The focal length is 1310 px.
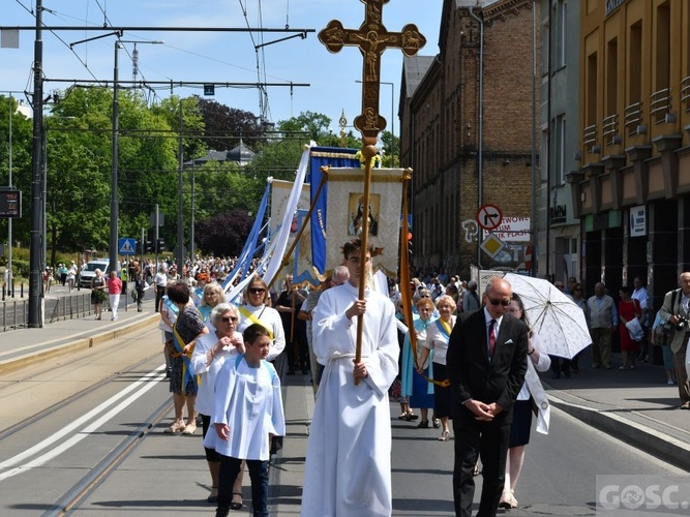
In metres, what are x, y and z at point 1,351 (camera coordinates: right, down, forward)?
(-6.71, 1.81, 25.62)

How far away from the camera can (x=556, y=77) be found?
124 ft

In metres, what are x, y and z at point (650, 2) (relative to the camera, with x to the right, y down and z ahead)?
(6.26, -5.25, 26.95)

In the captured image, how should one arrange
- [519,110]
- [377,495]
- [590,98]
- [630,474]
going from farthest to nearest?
[519,110] > [590,98] > [630,474] > [377,495]

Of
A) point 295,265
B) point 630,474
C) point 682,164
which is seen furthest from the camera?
point 682,164

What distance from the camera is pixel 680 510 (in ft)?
32.9

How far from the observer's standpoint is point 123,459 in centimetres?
1251

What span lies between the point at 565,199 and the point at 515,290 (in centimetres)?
2508

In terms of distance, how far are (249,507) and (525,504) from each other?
2.17 m

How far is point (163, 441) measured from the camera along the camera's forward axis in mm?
13990

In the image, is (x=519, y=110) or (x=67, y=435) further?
(x=519, y=110)

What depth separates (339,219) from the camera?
13.1 m

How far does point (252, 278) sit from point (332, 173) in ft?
5.80

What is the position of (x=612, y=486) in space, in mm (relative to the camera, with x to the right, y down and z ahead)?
(2303, 1961, 11293)

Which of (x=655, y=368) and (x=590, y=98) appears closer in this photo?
(x=655, y=368)

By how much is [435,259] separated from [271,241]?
50.7 m

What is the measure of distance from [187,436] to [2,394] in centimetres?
576

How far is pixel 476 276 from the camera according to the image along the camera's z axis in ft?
97.6

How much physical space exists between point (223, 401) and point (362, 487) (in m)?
1.26

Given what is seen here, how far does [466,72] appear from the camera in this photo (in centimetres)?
5243

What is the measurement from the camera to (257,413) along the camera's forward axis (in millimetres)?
8810

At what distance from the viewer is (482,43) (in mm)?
51810

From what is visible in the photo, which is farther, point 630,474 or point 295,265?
point 295,265
